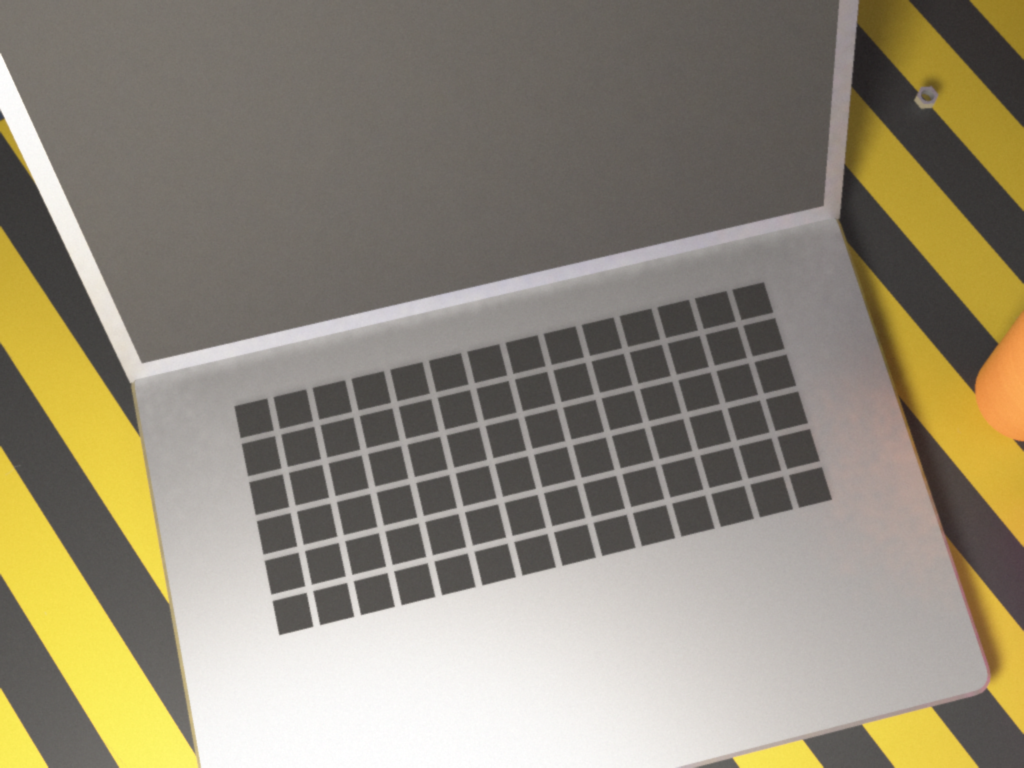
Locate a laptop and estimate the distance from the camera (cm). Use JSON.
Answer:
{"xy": [497, 373], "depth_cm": 65.1}

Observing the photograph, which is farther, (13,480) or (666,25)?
(13,480)

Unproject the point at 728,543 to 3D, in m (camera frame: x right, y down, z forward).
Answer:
(0.100, 0.074, 0.630)

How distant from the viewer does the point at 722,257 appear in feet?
2.192

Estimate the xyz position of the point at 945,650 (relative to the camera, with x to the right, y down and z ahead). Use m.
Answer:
(0.197, 0.121, 0.616)

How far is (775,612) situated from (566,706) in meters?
0.105

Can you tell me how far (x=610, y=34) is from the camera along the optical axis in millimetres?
569

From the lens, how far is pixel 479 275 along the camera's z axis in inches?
25.60

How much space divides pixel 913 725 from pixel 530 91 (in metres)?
0.333

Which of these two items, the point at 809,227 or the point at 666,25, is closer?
the point at 666,25

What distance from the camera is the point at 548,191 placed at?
62.2 centimetres

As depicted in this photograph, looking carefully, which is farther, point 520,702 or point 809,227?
point 809,227

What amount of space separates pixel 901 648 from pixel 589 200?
0.249 meters

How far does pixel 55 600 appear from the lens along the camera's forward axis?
635mm

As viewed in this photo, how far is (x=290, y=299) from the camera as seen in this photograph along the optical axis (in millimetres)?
636

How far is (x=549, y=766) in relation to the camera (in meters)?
0.603

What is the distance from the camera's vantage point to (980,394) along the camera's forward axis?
652 mm

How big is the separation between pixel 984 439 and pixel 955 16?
230mm
